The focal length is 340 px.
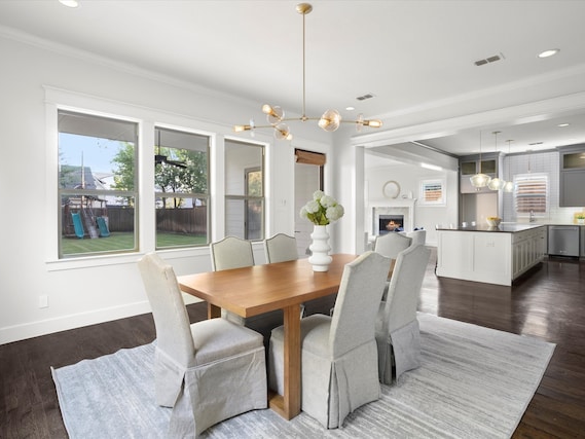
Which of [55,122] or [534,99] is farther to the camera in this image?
[534,99]

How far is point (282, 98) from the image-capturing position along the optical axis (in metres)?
4.85

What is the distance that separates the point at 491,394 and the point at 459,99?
3879 mm

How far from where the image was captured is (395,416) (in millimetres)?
2011

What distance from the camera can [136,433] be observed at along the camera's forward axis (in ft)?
6.09

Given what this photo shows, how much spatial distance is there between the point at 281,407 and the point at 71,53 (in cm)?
374

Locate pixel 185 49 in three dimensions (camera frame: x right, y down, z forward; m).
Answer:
(-1.06, -1.69, 3.37)

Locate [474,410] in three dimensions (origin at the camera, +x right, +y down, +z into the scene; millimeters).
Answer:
(1107, 1164, 2081)

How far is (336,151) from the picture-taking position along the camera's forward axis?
635cm

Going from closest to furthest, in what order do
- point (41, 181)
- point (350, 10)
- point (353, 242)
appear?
point (350, 10), point (41, 181), point (353, 242)

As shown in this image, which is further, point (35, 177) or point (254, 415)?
point (35, 177)

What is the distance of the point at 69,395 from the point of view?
7.27 ft

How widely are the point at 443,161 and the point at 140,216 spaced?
7.74m

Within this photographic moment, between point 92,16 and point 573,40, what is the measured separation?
432cm

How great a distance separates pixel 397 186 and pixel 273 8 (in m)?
9.20

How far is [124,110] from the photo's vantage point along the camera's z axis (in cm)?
374

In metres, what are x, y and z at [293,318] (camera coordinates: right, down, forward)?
(0.01, 0.58, 2.01)

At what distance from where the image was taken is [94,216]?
373cm

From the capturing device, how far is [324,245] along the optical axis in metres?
2.78

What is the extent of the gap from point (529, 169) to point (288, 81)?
7.91 meters

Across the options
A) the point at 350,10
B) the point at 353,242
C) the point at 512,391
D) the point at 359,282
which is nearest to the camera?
the point at 359,282

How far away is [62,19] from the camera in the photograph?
9.28 feet

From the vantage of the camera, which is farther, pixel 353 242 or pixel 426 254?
pixel 353 242
